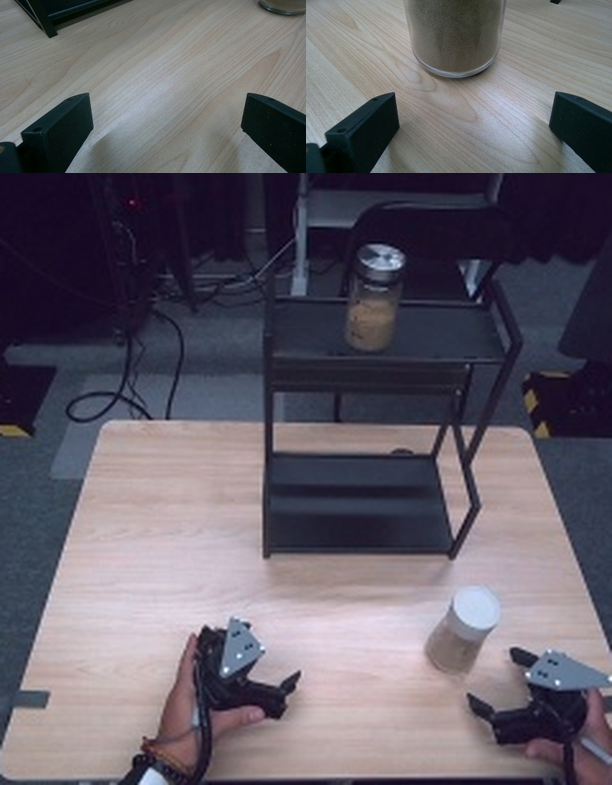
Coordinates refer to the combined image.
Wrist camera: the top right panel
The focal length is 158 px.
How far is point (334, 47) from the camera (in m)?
0.12
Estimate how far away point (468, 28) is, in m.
0.07
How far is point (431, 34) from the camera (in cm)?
7.6
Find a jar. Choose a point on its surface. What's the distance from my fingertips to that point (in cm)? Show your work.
Where the fingertips would meet: pixel (471, 95), depth ≈ 11.2 cm
Jar: pixel (455, 37), depth ≈ 7.5 cm
Ahead = object depth - fingertip depth = 7.5 - 11.2 = -3.7 cm
Right of the fingertips ≈ -1.0 cm
Down from the fingertips ≈ -3.0 cm
Total distance = √(ahead² + right² + down²) = √((-3.7)² + (-1.0)² + (-3.0)²) = 4.9 cm
